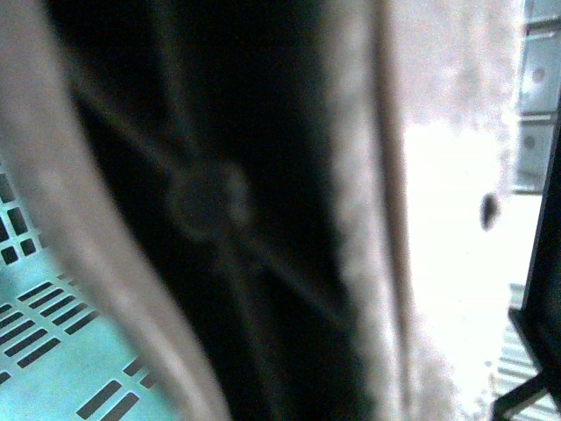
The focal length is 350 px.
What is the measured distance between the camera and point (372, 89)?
7.3cm

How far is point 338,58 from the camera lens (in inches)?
2.77

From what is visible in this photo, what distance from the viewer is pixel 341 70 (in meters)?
0.071

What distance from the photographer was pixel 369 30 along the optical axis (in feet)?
0.229
